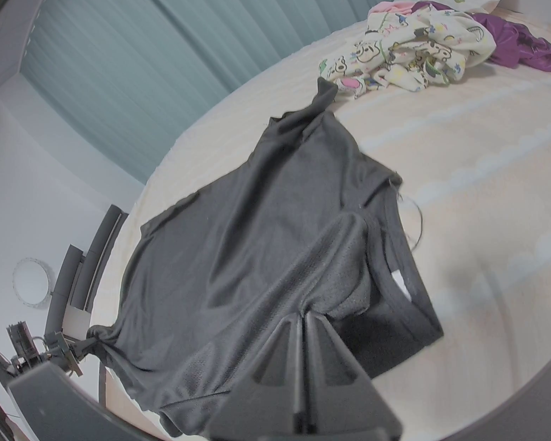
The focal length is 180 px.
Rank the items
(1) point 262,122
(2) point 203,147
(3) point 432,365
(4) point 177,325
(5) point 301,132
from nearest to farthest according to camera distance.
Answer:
(3) point 432,365 < (4) point 177,325 < (5) point 301,132 < (1) point 262,122 < (2) point 203,147

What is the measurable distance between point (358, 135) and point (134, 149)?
245.2 cm

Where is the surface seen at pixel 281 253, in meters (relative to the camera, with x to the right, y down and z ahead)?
(0.005, 0.028, 0.154)

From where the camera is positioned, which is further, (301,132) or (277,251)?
(301,132)

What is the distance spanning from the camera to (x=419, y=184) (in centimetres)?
11.4

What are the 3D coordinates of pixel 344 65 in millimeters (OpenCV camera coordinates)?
(92, -223, 201)

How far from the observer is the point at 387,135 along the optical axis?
0.503 ft

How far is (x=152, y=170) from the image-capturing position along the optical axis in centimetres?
204.7

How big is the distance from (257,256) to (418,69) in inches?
11.70

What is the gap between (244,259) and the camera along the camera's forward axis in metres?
0.174

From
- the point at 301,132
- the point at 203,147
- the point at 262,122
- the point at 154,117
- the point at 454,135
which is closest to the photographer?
the point at 454,135

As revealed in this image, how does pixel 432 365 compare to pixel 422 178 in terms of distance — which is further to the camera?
pixel 422 178

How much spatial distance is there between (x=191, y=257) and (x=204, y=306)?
95mm

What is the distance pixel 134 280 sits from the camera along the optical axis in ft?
1.120

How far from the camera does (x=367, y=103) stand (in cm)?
19.6

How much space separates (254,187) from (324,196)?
84 millimetres

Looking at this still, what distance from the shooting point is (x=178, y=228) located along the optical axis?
1.048ft

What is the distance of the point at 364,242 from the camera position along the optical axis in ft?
0.342

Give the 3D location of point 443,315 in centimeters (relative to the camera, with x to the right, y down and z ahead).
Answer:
(9.2, 5.4, 6.9)

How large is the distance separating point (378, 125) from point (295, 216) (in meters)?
0.135

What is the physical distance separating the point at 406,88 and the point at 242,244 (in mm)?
279

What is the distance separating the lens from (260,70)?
3.835 ft

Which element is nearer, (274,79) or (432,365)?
(432,365)
